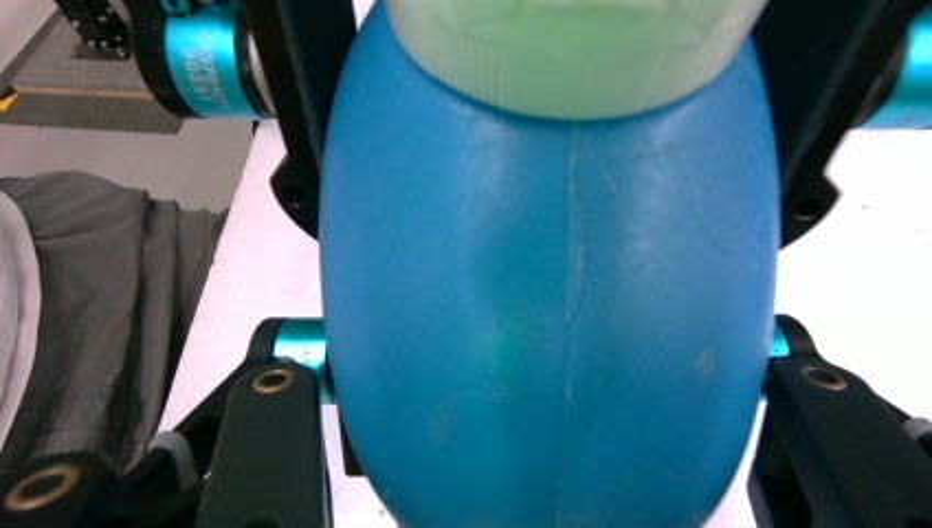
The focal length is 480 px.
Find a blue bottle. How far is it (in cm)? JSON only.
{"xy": [548, 249], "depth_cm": 4.5}
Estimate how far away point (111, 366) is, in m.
0.284
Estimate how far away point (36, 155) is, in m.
1.033
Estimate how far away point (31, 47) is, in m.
1.184
